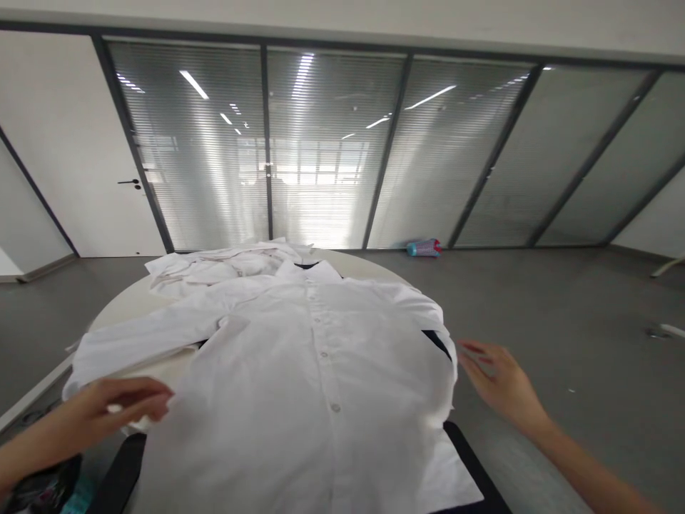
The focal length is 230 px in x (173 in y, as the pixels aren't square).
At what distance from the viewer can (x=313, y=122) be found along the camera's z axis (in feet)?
13.84

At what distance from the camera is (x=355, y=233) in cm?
268.6

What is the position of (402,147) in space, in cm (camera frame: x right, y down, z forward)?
(55.9, -140.0, 236.3)

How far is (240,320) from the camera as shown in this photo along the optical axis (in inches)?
17.44

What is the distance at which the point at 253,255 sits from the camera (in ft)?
2.28

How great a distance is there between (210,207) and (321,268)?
2.86m

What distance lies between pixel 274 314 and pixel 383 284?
1.016 ft

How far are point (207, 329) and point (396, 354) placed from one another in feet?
1.15

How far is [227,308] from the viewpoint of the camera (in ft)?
1.54

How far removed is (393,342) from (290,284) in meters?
0.30

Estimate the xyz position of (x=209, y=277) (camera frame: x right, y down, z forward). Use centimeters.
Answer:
(-37.5, 7.7, 58.2)

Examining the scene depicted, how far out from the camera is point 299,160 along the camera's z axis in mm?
4957

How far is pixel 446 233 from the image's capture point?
9.046 ft

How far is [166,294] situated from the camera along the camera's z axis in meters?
0.51

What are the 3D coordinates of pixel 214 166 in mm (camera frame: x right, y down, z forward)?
(-1948, -1853, 3142)

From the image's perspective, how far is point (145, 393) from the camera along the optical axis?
0.701ft
